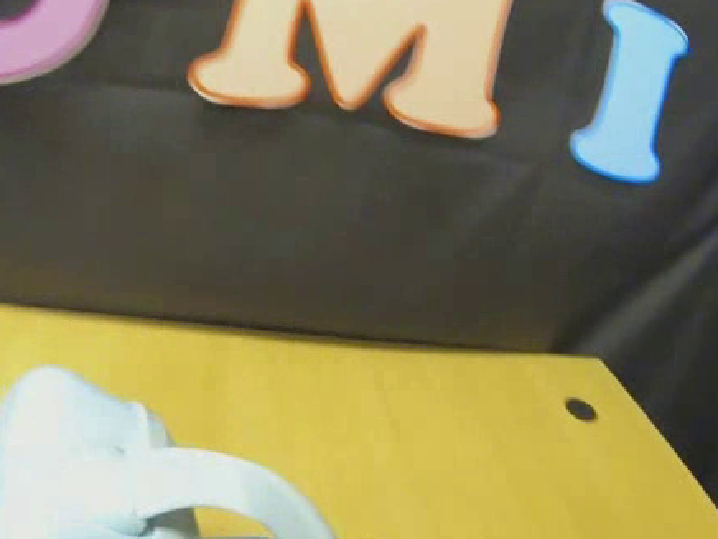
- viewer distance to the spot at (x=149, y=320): 0.626 metres
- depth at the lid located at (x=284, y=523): 0.115 metres
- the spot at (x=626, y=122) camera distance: 0.603 metres
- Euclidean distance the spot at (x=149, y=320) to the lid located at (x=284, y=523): 0.567 metres
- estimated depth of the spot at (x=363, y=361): 0.665 metres
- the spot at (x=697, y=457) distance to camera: 0.723 metres
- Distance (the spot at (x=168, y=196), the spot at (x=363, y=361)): 0.333 metres
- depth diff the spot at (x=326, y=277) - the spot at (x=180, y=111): 0.152 metres
